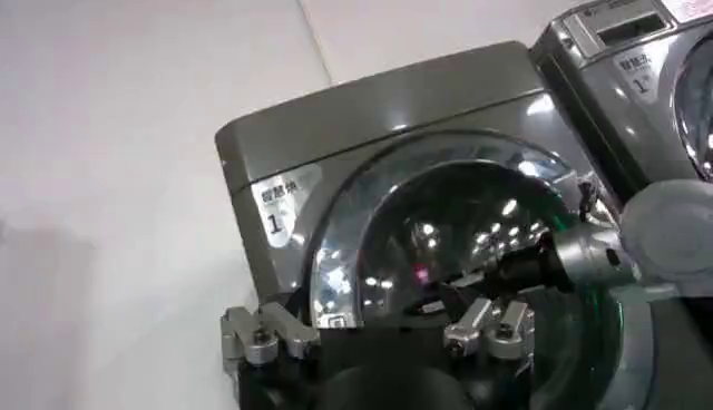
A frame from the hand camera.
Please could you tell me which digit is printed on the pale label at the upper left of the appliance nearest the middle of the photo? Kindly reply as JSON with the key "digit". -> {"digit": 1}
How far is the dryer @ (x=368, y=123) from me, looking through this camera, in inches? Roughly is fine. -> 27 in
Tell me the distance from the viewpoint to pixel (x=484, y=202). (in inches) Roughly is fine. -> 26 in
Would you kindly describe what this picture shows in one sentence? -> A tilted view shows a robot's gripper and arm in front of a grey front-loading laundry machine with a shiny round door, with a similar machine beside it and a plain pale surface to the left.
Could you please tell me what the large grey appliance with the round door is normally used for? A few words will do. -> Doing laundry
